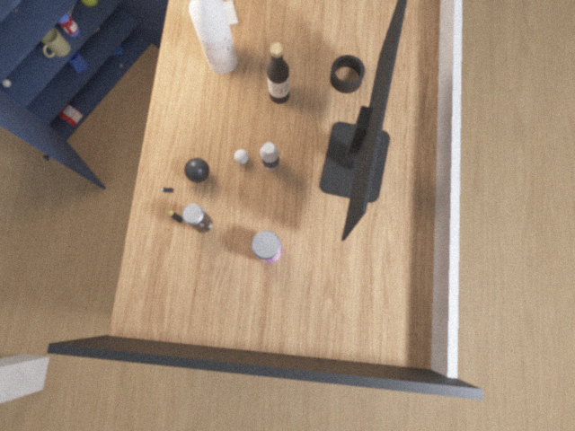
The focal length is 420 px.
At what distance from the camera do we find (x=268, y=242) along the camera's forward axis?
1047mm

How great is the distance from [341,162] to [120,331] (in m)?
0.75

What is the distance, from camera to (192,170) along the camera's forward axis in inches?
44.66

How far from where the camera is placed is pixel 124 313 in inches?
44.27

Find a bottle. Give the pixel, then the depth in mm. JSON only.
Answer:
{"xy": [269, 156], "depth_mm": 1116}

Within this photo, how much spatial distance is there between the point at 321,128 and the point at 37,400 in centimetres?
182.8

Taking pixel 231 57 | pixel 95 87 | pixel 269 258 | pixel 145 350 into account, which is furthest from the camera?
pixel 95 87

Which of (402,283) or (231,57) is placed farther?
(231,57)

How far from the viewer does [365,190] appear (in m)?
0.72

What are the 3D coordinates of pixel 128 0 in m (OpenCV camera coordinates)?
(-0.753, -1.021, 2.006)

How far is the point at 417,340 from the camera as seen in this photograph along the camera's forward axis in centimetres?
109.8

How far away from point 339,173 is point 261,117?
0.929ft

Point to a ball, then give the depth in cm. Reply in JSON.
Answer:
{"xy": [197, 170], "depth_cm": 113.5}

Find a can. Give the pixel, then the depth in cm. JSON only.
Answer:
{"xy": [197, 218], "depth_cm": 103.9}

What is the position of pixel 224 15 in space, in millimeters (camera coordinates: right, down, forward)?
(-159, -501, 1058)

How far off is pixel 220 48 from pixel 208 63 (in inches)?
4.18

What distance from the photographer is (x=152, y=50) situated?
2332mm

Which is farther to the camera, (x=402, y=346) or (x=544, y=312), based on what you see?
(x=544, y=312)

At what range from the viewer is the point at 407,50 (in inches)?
50.23

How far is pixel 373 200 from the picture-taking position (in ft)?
3.83
